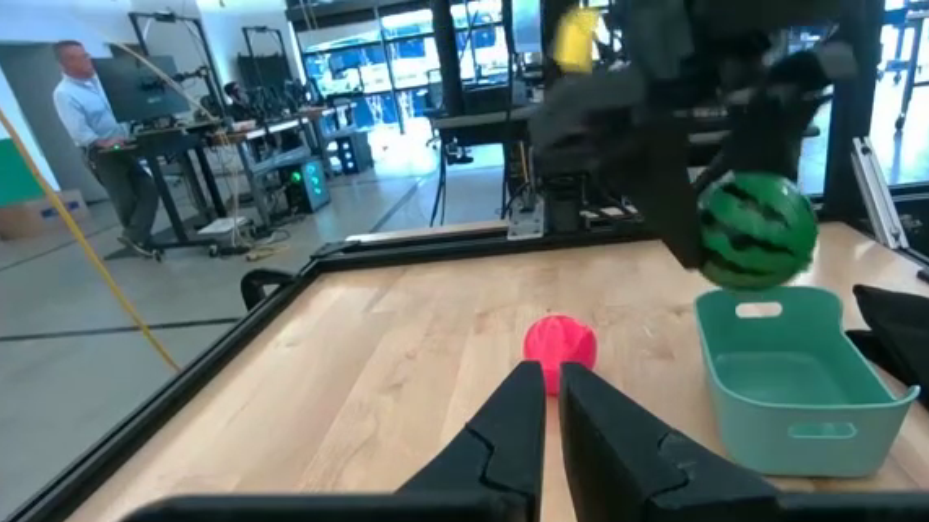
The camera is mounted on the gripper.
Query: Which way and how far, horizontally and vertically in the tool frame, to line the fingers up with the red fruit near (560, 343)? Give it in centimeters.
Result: right: 3.2 cm, then down: 12.0 cm
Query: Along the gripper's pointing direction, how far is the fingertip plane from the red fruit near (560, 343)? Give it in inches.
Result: around 11.0 in
